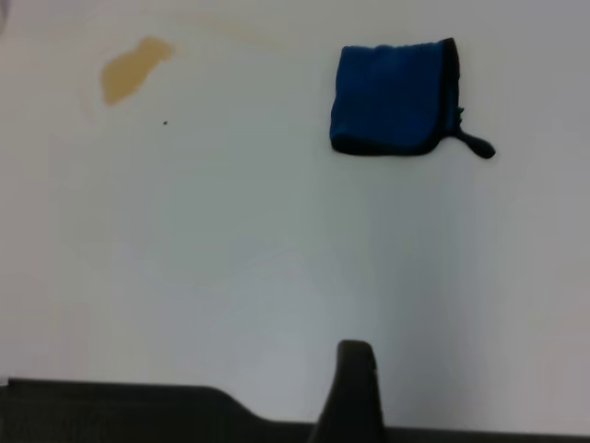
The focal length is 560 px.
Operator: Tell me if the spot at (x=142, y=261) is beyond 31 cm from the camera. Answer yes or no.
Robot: Yes.
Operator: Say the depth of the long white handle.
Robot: No long white handle visible.
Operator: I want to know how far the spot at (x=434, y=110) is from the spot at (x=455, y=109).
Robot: 2.3 cm.
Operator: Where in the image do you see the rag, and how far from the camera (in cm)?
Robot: (x=392, y=97), 54.1 cm
